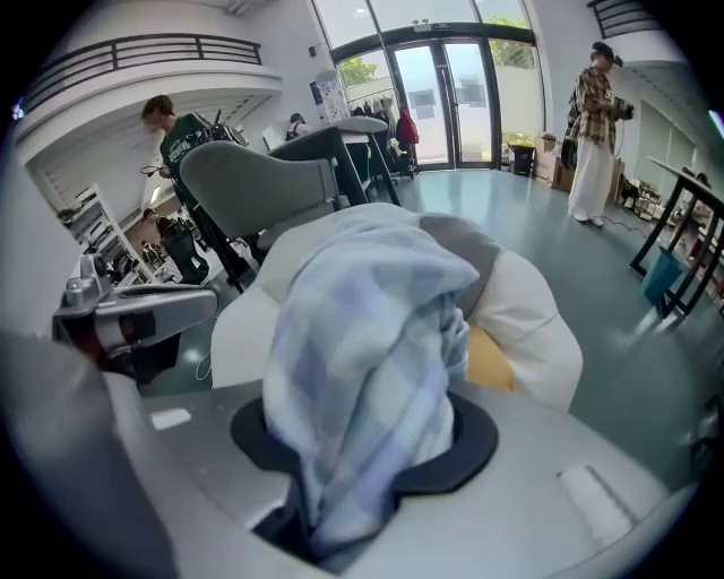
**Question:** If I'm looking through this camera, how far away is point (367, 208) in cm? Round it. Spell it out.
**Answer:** forty-five centimetres

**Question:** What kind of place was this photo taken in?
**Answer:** A large indoor workspace

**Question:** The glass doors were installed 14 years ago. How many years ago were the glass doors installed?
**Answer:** The glass doors were installed 14 years ago.

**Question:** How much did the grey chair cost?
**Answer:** I can't tell the chair's price from the photo.

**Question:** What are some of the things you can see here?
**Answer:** Checked fabric, a grey chair, people, glass doors, tables, shelves

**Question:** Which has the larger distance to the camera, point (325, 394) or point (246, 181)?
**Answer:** point (246, 181)

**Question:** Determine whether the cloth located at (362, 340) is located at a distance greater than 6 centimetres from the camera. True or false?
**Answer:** true

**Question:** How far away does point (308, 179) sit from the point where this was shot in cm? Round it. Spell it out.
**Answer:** thirty-nine centimetres

